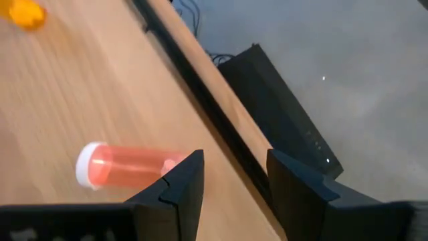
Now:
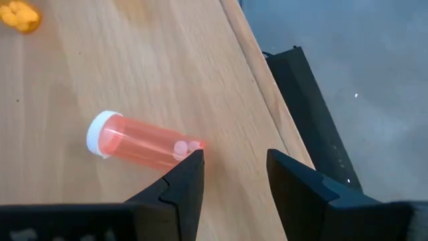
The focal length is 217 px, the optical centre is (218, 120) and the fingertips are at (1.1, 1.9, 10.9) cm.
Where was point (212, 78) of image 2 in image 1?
[152, 96]
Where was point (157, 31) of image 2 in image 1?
[84, 61]
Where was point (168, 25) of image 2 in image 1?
[93, 53]
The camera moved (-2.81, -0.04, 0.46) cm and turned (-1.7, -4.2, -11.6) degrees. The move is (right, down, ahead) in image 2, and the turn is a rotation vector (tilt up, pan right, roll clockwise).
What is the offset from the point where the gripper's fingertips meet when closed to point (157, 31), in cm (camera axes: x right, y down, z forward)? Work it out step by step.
Same point in image 1: (84, 61)
Lens distortion: small
Corrected for the turn = (84, 61) rotated by (1.7, 4.2, 11.6) degrees = (118, 33)
Disparity in x = 118 - 157 = -39 px
Pixels from centre = 118 - 218 = -100 px
Depth = (focal length * move right - pixels from centre * move ahead) / disparity = (217 * (-2.81) - (-100) * 0.46) / (-39) = (-609.77 - (-46)) / (-39) = -563.77 / (-39) = 14.5 cm
Right of the camera = (x - centre x) * depth / focal length = (157 - 218) * 14.5 / 217 = -4.1 cm
Down from the camera = (y - centre y) * depth / focal length = (31 - 120) * 14.5 / 217 = -5.9 cm
Offset = (right, down, depth) - fingertips = (-4.1, -5.9, 14.5) - (1.1, 1.9, 10.9) = (-5.2, -7.8, 3.6) cm
Is that point where the fingertips would close? no
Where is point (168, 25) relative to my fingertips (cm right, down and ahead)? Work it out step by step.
Same point in image 1: (93, 53)
Lens distortion: small
Corrected for the turn = (93, 53) rotated by (1.7, 4.2, 11.6) degrees = (128, 27)
Disparity in x = 128 - 168 = -40 px
Pixels from centre = 128 - 218 = -90 px
Depth = (focal length * move right - pixels from centre * move ahead) / disparity = (217 * (-2.81) - (-90) * 0.46) / (-40) = (-609.77 - (-41.4)) / (-40) = -568.37 / (-40) = 14.2 cm
Right of the camera = (x - centre x) * depth / focal length = (168 - 218) * 14.2 / 217 = -3.3 cm
Down from the camera = (y - centre y) * depth / focal length = (25 - 120) * 14.2 / 217 = -6.2 cm
Offset = (right, down, depth) - fingertips = (-3.3, -6.2, 14.2) - (1.1, 1.9, 10.9) = (-4.4, -8.1, 3.3) cm
Is that point where the fingertips would close? no
